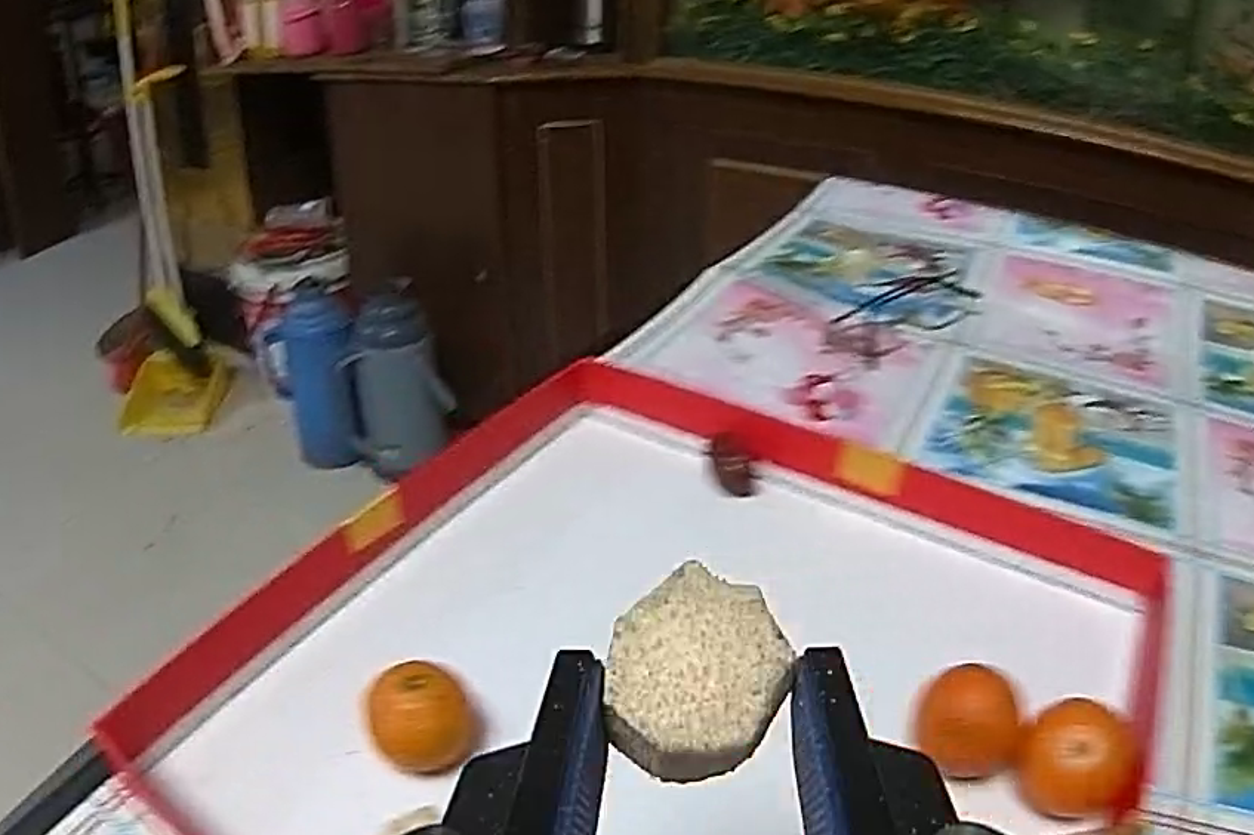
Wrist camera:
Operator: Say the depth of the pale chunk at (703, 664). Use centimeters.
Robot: 11.7cm.
